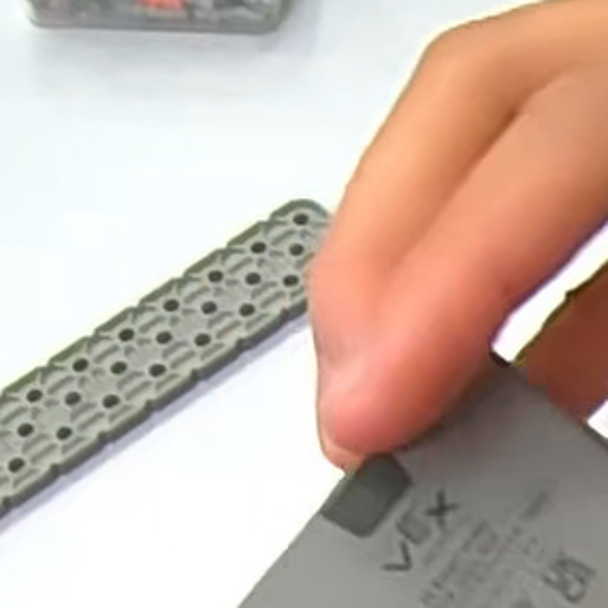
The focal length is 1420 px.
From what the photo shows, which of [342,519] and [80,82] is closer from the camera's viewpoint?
[342,519]

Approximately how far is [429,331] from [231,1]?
23.9 centimetres

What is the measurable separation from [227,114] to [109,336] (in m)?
0.078

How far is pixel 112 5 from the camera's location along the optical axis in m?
0.384

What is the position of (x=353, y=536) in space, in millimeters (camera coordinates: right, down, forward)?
(6, 27, 161)

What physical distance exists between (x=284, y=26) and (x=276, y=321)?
95mm

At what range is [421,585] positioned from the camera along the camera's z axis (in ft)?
0.526

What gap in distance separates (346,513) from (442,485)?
1.2cm

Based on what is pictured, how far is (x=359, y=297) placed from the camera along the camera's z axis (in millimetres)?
170

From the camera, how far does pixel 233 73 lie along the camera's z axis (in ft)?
1.250

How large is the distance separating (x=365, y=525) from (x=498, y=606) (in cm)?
1.8

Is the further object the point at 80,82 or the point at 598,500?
the point at 80,82

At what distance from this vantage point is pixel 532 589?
0.163m

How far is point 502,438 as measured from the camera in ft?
0.566

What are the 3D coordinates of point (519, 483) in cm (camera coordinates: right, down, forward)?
(2.6, 2.1, 16.9)

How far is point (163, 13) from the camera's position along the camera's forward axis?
1.264ft

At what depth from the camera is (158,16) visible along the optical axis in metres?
0.387

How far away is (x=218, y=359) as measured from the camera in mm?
323

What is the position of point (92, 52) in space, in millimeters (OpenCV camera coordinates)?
(-56, -66, 387)
